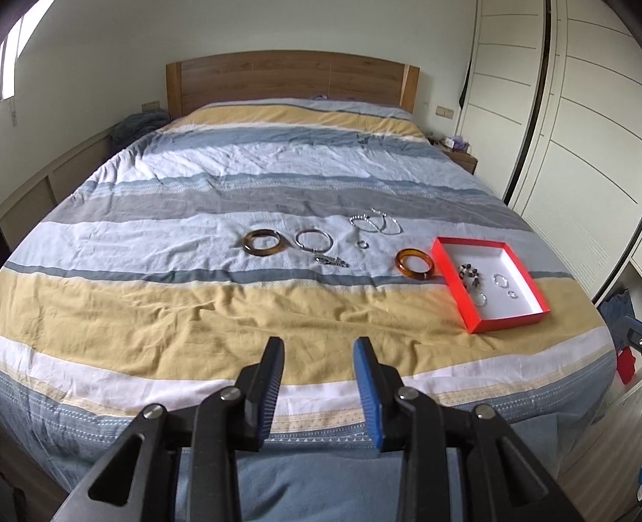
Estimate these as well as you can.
The camera is separated from the wooden headboard at pixel (x=289, y=77) by 1.52m.
The camera sees the striped bed at pixel (x=195, y=312) at a depth of 0.34m.
The vector from the striped bed at pixel (x=195, y=312) to the wooden headboard at pixel (x=289, y=77) has a length of 1.81m.
Measured from the camera, the point at (x=200, y=472) is 0.04m away.
Seen from the camera, the point at (x=321, y=67) lies at a depth of 1.49m.
